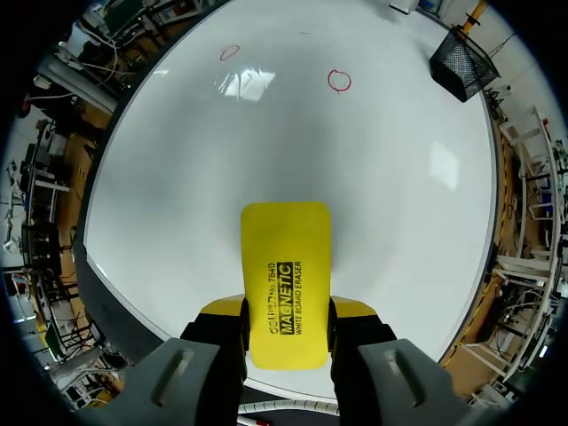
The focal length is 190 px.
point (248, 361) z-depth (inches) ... 6.0
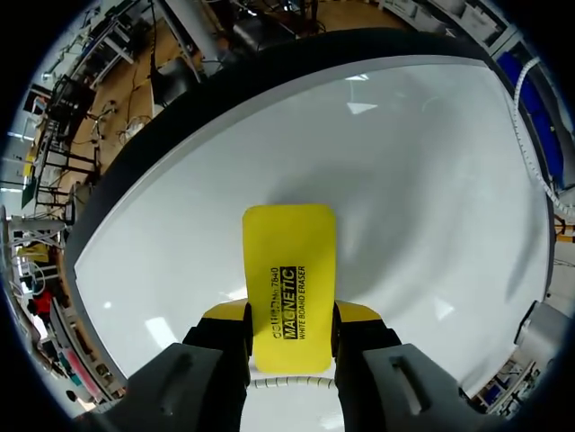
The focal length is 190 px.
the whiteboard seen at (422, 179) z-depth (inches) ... 4.6
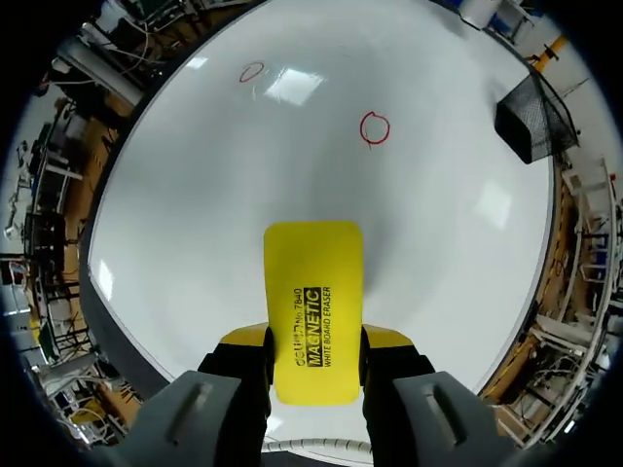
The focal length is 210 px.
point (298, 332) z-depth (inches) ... 3.4
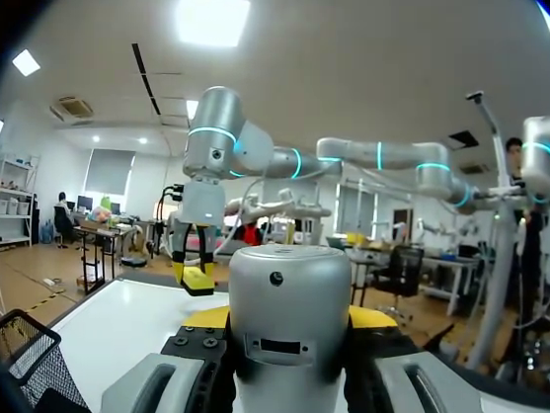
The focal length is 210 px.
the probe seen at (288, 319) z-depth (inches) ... 2.6
